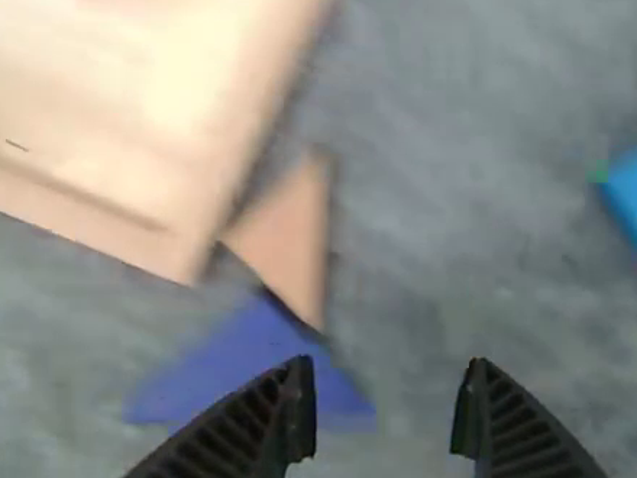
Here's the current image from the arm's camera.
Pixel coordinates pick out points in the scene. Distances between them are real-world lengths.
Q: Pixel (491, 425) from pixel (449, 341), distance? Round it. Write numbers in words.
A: Eight centimetres
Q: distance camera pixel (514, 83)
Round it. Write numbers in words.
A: Nineteen centimetres
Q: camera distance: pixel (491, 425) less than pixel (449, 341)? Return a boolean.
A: True
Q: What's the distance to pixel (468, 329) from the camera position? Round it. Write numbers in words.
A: Nineteen centimetres
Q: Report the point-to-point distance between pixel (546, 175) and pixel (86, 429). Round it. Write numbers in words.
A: Fifteen centimetres
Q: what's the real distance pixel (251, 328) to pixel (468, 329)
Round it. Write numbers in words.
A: Six centimetres
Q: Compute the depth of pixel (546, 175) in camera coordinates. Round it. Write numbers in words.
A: Nineteen centimetres
